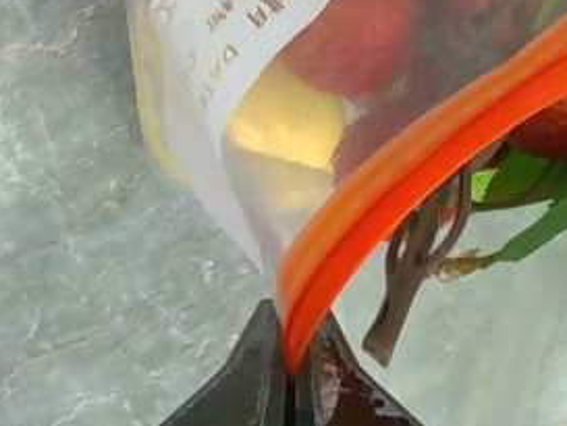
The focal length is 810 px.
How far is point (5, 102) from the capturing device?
1.063ft

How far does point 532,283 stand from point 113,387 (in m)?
0.21

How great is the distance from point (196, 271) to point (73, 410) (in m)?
0.09

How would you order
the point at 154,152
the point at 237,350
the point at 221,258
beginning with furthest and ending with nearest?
the point at 221,258 > the point at 154,152 > the point at 237,350

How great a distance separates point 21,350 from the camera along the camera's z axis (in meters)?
0.36

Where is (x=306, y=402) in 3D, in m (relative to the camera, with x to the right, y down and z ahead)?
(0.003, 0.022, 0.096)

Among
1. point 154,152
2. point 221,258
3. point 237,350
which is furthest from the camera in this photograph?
point 221,258

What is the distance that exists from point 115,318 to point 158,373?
0.04 metres

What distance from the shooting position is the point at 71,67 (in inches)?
12.79

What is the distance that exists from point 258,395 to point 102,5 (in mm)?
254

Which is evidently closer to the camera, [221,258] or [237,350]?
[237,350]

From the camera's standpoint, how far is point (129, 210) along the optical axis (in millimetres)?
352

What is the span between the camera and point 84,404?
0.38m

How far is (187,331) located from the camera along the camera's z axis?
37.9cm

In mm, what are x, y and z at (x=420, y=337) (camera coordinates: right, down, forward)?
(70, 63, 410)

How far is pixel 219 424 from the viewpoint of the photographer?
8.8 centimetres

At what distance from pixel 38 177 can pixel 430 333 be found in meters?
0.20

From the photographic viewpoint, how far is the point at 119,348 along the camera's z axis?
1.227 feet

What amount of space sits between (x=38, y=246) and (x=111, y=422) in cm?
9.7

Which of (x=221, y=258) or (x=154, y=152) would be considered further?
(x=221, y=258)

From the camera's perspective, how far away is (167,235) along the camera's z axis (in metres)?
0.36

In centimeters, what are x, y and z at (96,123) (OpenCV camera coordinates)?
(-7.7, -3.7, 33.5)
